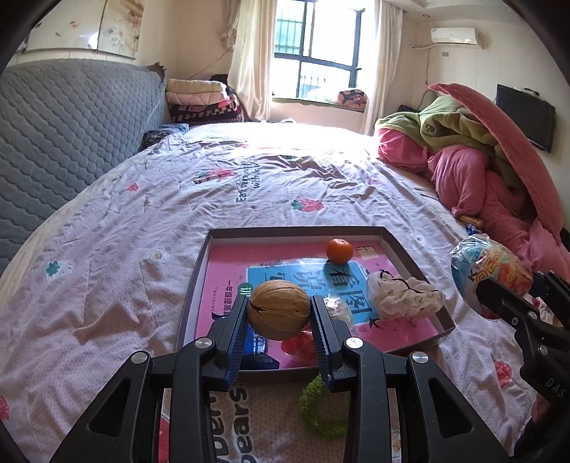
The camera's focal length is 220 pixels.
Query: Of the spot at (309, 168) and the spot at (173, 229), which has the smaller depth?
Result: the spot at (173, 229)
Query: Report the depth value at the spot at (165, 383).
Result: 6.2 cm
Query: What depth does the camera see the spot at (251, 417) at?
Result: 15.1 cm
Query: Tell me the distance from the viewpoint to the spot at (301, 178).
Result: 59.1 cm
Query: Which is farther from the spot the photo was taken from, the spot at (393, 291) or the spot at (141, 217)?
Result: the spot at (141, 217)
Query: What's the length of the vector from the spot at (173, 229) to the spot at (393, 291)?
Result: 35.6 cm
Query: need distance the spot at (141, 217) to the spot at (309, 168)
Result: 49.3 cm
